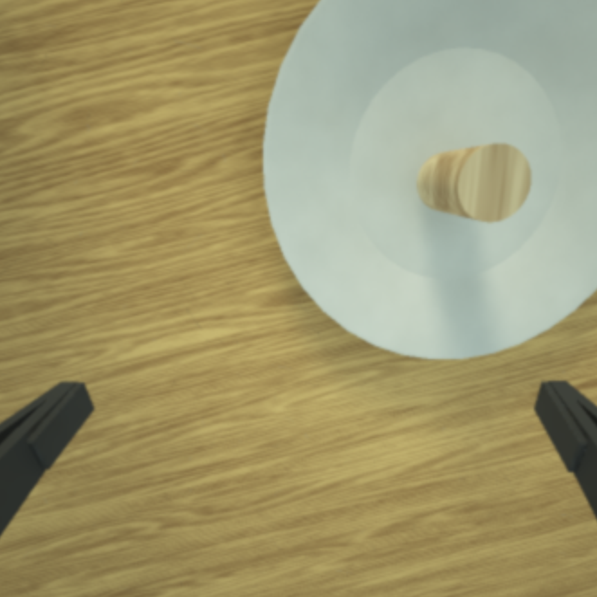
What is the depth separation between the cylinder located at (477,183) and the plate located at (448,82), the farther of the two? -> around 2.0 in
How far away does the surface at (523,487) sit from the point where this was shot? -> around 11.8 in
Quick one: the surface at (2,55) or the surface at (471,509), which is farther out from the camera? -> the surface at (471,509)
What's the distance from my viewpoint to the surface at (590,394)? -> around 11.0 in
